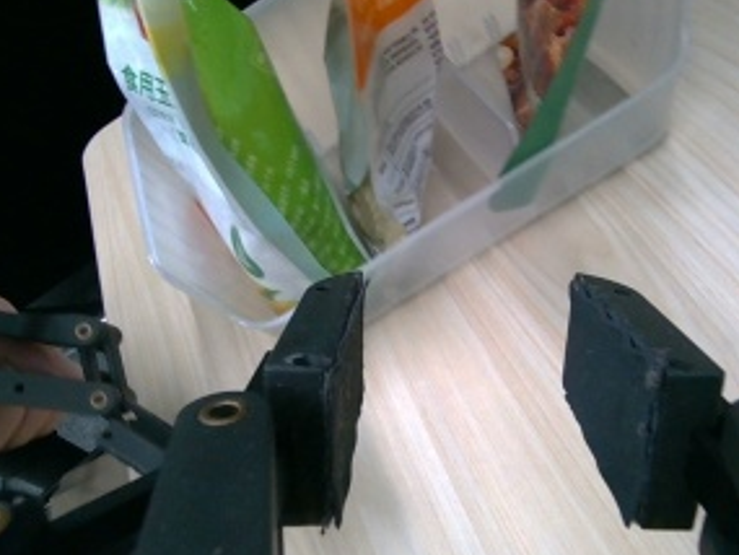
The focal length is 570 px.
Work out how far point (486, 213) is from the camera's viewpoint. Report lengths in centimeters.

Roughly 23.8 cm from the viewpoint.

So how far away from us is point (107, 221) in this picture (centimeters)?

That's 40.8 cm.

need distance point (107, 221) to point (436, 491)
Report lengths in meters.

I get 0.303 m.

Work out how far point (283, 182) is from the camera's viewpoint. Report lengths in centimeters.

22.3 cm from the camera.

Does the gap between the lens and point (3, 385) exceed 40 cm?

No.

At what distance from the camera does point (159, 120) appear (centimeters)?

Looks like 25.3 cm.

